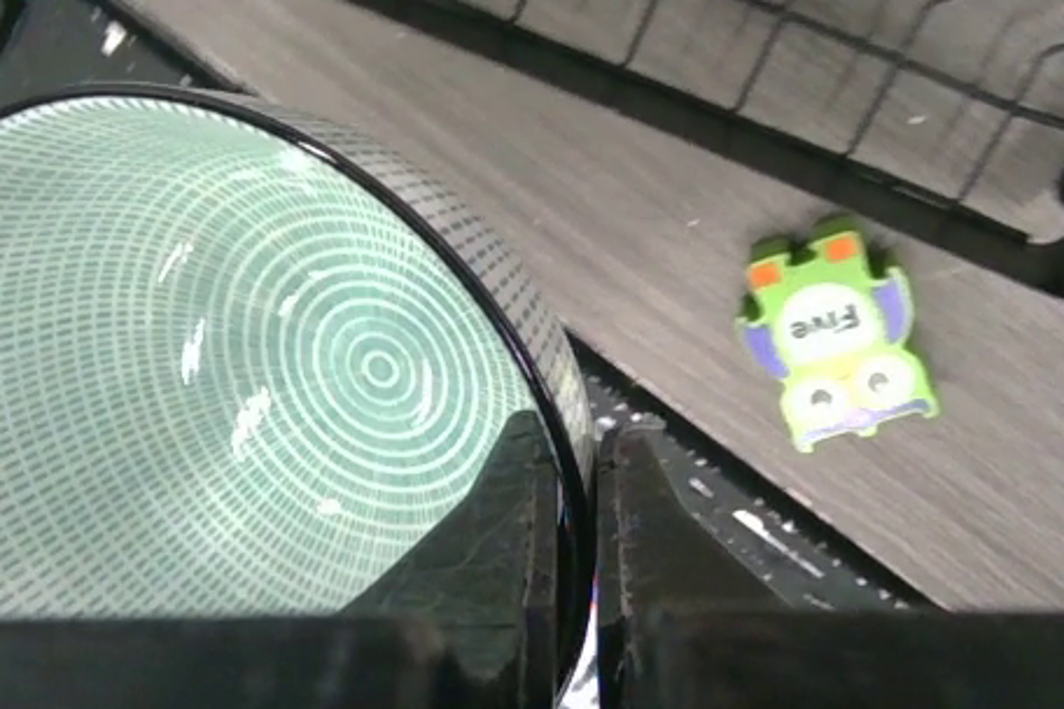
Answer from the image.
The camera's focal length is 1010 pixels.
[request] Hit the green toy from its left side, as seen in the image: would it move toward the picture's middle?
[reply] no
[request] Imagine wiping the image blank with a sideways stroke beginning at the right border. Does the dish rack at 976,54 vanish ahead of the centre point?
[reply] yes
